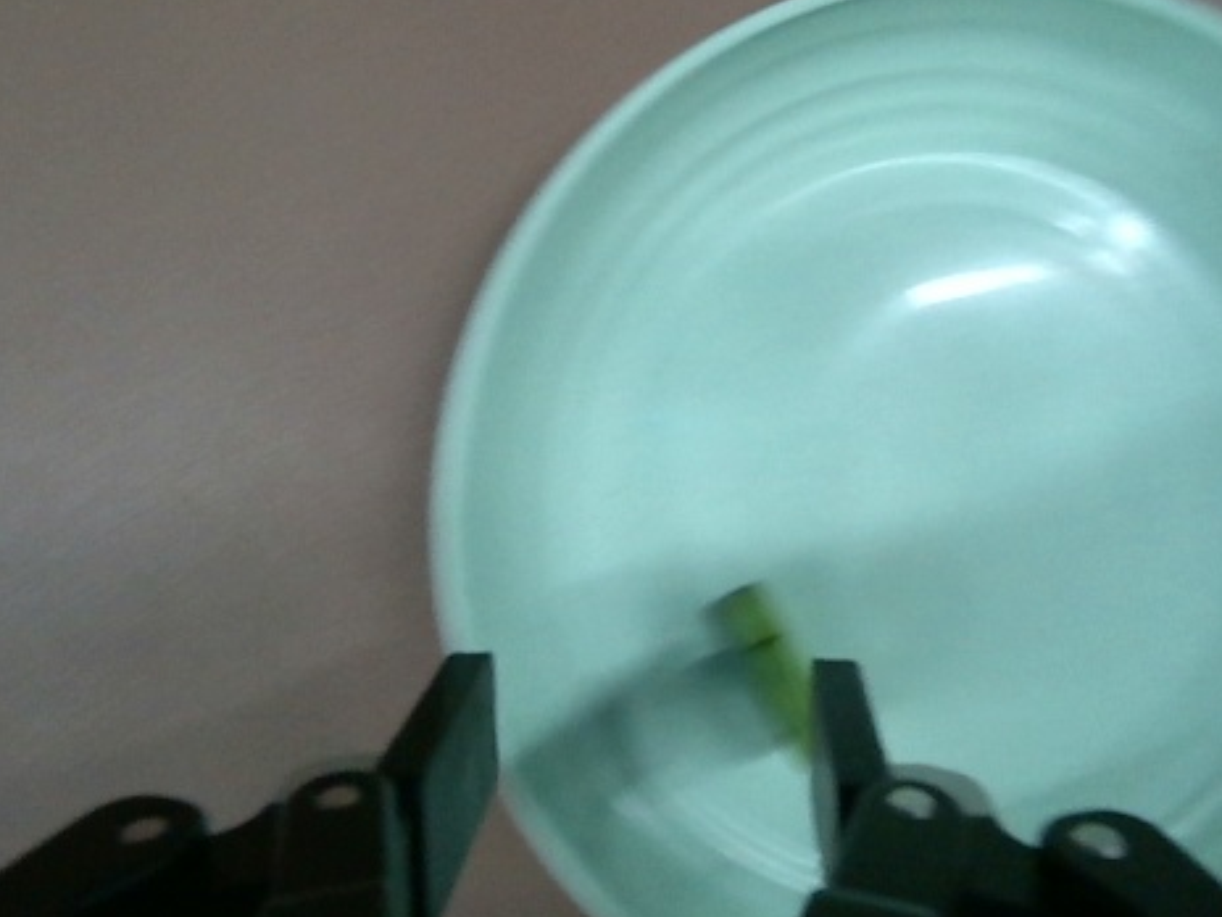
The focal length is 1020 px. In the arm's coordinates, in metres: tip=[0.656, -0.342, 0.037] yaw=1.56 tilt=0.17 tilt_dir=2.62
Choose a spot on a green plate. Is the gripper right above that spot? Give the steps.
Green plate: pixel (1049, 372)
Spot straight below the gripper: (647, 686)
Offset right in the image ~ 0.082 m
Offset up in the image ~ 0.060 m
Image right, in the arm's axes = (cos(yaw), sin(yaw)) = (cos(1.56), sin(1.56)) = (0.011, 1.000)
Image up, in the arm's axes = (-sin(yaw), cos(yaw)) = (-1.000, 0.011)
Move = offset right * image right + offset up * image up = 0.082 * (0.011, 1.000) + 0.060 * (-1.000, 0.011) = (-0.059, 0.083) m
Target = tip + move = (0.656, -0.342) + (-0.059, 0.083) = (0.597, -0.259) m
Length of the move = sqrt((-0.059)**2 + 0.083**2) = 0.102 m
Lined up (within 0.02 m)? 0.102 >= 0.02, so no
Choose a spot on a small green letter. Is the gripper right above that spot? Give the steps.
Small green letter: pixel (765, 654)
Spot straight below the gripper: (647, 686)
Offset right in the image ~ 0.023 m
Offset up in the image ~ 0.006 m
Image right, in the arm's axes = (cos(yaw), sin(yaw)) = (cos(1.56), sin(1.56)) = (0.011, 1.000)
Image up, in the arm's axes = (-sin(yaw), cos(yaw)) = (-1.000, 0.011)
Move = offset right * image right + offset up * image up = 0.023 * (0.011, 1.000) + 0.006 * (-1.000, 0.011) = (-0.006, 0.023) m
Target = tip + move = (0.656, -0.342) + (-0.006, 0.023) = (0.650, -0.319) m
Length of the move = sqrt((-0.006)**2 + 0.023**2) = 0.024 m
Lined up (within 0.02 m)? 0.024 >= 0.02, so no
